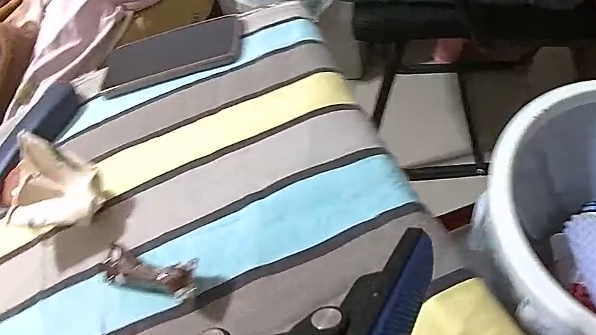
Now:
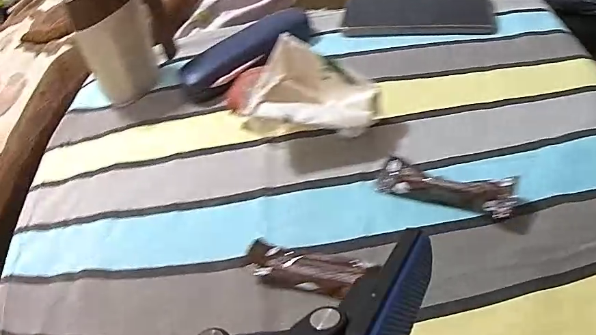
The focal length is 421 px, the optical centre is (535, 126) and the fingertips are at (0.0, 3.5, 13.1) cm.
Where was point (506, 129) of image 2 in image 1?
[217, 188]
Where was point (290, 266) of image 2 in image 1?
out of view
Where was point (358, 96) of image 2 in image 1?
[82, 182]
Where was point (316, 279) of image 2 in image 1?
out of view
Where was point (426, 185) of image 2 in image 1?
[134, 275]
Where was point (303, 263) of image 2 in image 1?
out of view
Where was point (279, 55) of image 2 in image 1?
[26, 152]
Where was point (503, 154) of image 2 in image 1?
[207, 222]
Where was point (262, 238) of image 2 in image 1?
out of view
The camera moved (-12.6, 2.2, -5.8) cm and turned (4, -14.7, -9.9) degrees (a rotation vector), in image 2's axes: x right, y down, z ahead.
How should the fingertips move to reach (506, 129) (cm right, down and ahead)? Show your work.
In image 1: (217, 188)
Lens distortion: too large to triangulate
Depth by eye ≈ 30.8 cm
Right of the camera = (x − centre x) × depth / focal length = (506 − 535) × 30.8 / 421 = -2.1 cm
Down from the camera = (y − centre y) × depth / focal length = (129 − 126) × 30.8 / 421 = 0.2 cm
From the fingertips = (right, down, depth) − fingertips = (-2.1, 0.2, 30.8) − (0.0, 3.5, 13.1) = (-2.1, -3.3, 17.7) cm
Between the fingers? no
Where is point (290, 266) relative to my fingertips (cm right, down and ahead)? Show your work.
In image 1: out of view, so can't triangulate
Depth by eye ≈ 19.1 cm
Right of the camera ≈ -13.3 cm
Down from the camera ≈ 7.6 cm
From the fingertips = (right, down, depth) − fingertips = (-13.3, 7.6, 19.1) − (0.0, 3.5, 13.1) = (-13.3, 4.1, 6.0) cm
Between the fingers? no
